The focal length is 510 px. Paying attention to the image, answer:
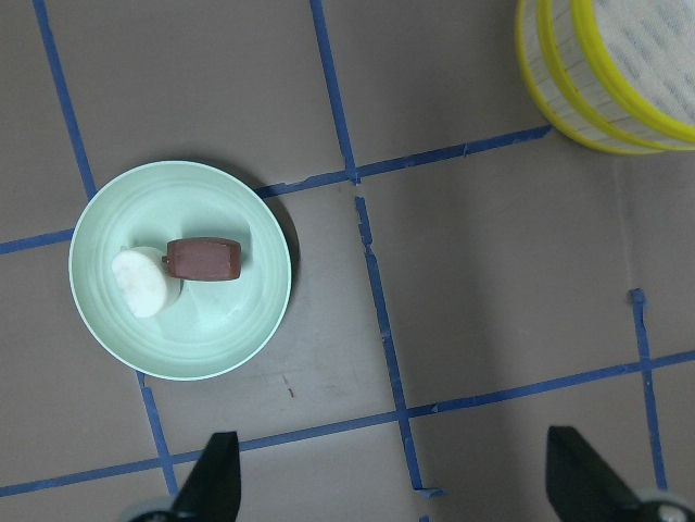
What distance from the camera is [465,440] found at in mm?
514

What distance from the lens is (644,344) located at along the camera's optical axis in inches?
19.52

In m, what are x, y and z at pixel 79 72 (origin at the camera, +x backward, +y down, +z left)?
(-0.449, -0.167, 0.246)

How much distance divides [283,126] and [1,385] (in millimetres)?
383

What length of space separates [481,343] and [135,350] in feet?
1.082

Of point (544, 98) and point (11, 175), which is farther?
point (11, 175)

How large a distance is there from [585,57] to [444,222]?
0.184 metres

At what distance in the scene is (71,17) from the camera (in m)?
0.441

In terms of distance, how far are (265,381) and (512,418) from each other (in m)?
0.249

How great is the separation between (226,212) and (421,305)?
203 mm

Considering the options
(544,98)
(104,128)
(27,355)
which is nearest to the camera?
(544,98)

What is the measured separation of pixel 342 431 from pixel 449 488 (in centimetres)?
12.7

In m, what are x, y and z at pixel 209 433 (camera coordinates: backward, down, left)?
(-0.513, 0.174, 0.149)

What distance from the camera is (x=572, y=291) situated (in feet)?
1.594

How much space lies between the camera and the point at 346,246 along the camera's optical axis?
1.567 ft

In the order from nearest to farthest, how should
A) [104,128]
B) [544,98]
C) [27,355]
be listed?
[544,98] → [104,128] → [27,355]

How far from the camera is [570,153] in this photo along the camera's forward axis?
0.461 m

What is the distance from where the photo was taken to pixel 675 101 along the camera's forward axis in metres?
0.354

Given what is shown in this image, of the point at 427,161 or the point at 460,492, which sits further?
the point at 460,492

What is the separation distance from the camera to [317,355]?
498 millimetres

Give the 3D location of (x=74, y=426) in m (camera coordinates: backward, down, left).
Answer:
(-0.514, 0.169, 0.287)

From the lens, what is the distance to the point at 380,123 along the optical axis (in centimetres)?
45.7

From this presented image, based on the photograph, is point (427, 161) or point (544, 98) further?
point (427, 161)
